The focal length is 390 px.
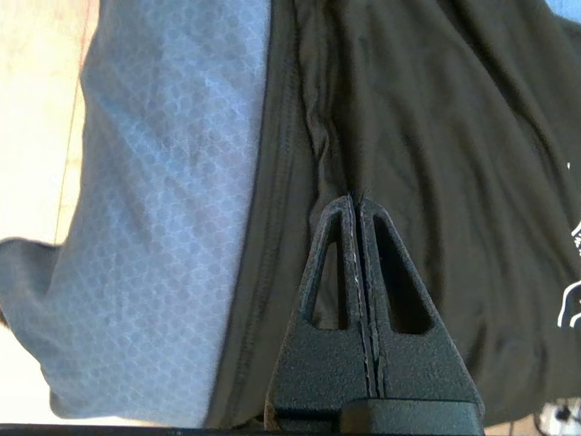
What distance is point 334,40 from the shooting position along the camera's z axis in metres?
0.23

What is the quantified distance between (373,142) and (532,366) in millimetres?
270

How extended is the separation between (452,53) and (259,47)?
0.14m

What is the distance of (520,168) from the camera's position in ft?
0.97

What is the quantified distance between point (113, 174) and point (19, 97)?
25.24 inches

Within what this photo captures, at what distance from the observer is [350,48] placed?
22.9 cm

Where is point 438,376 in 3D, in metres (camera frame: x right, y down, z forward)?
(0.029, 0.032, 0.076)

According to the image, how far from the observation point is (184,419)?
253 mm

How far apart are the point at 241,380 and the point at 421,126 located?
0.648 ft

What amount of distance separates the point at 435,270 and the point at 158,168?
0.19 meters

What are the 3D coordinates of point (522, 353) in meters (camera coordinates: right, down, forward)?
(0.202, 0.119, 0.326)

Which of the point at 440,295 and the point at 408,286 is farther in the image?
the point at 440,295

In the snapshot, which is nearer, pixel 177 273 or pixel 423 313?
pixel 423 313

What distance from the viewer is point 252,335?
23.6 cm

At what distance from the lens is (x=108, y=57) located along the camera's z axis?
0.24m

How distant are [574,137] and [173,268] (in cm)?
34.6

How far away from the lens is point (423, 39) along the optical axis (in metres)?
0.26

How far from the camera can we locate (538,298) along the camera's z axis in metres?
0.32

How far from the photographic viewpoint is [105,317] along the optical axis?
0.759 ft

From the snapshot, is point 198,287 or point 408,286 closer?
point 408,286

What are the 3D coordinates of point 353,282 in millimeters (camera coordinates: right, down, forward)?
(15, 16, 95)
